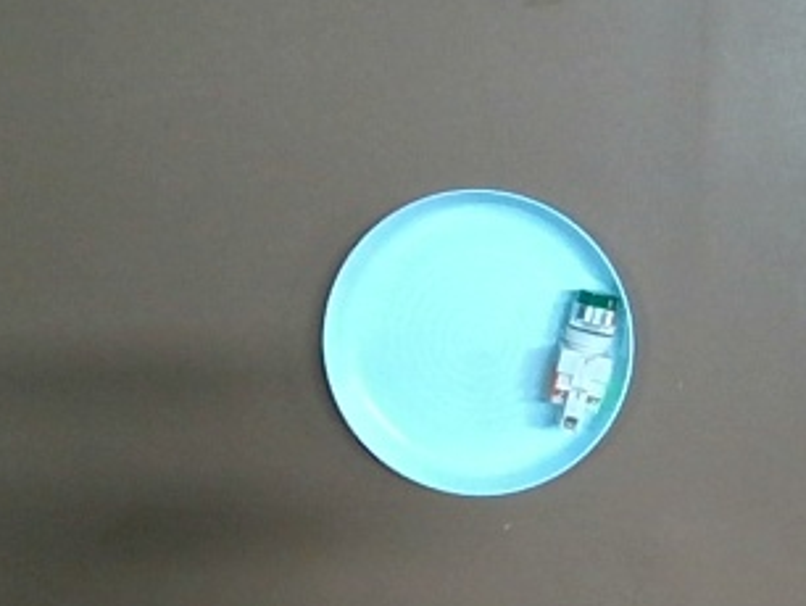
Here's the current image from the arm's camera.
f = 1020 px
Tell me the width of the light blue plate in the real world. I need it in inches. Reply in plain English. Approximately 7.3 inches.
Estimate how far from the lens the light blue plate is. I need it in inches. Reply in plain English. About 24.3 inches from the camera.
